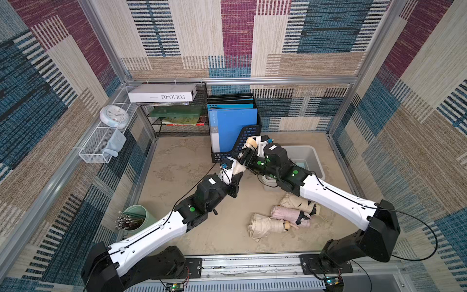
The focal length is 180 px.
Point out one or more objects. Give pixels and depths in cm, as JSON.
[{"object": "beige umbrella front", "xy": [259, 226], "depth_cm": 79.6}, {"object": "white folio box", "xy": [145, 91], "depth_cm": 82.3}, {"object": "blue clip file folder", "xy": [226, 125], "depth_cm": 94.2}, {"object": "beige umbrella", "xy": [289, 199], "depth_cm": 87.5}, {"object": "red book", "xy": [201, 121], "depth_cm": 103.8}, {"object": "teal file folder", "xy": [211, 105], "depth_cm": 94.1}]
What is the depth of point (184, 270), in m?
0.739
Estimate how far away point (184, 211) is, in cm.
54.8
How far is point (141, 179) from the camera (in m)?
1.080
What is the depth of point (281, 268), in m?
0.759
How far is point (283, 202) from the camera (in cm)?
88.1
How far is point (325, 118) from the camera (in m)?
1.193
